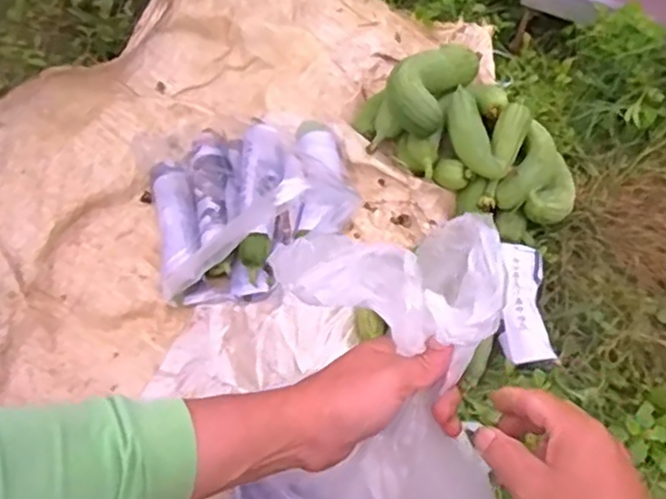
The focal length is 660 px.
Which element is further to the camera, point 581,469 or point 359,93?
point 359,93

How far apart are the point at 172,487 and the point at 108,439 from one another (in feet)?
0.15

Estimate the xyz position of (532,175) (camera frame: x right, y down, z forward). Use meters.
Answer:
(0.295, -0.110, 0.982)

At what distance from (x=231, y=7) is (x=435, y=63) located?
1.332 ft

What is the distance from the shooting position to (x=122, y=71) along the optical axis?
1163mm

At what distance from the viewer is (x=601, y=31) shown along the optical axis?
1079mm

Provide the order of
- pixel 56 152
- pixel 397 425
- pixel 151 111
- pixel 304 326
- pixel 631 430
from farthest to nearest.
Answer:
pixel 151 111 > pixel 56 152 > pixel 304 326 > pixel 631 430 > pixel 397 425

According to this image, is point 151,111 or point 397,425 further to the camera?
point 151,111

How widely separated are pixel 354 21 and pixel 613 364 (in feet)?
2.66

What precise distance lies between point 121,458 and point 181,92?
3.136ft

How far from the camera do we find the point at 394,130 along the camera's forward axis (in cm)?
106.1

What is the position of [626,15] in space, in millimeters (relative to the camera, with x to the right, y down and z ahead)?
(466, -371, 1053)

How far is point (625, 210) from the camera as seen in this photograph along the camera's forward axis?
106.1 cm

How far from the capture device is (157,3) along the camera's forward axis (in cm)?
118.0

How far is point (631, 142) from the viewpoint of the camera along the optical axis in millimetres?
1114

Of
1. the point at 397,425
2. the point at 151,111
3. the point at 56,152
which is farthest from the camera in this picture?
the point at 151,111

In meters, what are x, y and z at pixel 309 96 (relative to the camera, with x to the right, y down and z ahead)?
(-0.040, -0.265, 1.151)

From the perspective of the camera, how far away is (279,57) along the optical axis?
1.17 m

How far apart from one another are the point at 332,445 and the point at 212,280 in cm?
56.9

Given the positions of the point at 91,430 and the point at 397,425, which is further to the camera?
the point at 397,425

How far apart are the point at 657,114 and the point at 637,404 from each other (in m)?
0.51

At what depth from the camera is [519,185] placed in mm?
984

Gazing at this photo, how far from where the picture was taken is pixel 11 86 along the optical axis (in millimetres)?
1041
